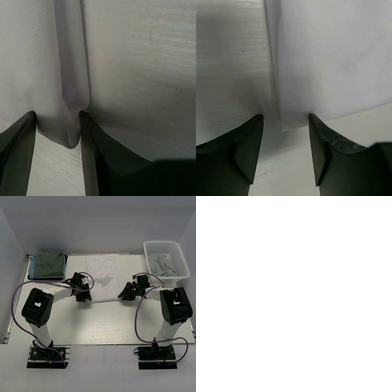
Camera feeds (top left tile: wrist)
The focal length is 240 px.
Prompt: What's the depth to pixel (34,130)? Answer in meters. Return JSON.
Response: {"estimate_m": 0.137}

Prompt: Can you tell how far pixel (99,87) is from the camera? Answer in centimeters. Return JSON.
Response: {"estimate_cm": 13.3}

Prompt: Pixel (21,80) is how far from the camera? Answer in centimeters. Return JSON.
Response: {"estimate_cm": 14.5}

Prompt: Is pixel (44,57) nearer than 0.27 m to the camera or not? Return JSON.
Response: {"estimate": true}

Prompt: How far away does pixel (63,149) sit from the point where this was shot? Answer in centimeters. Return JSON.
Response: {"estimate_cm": 18.0}

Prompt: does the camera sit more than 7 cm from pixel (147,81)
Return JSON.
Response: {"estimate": true}

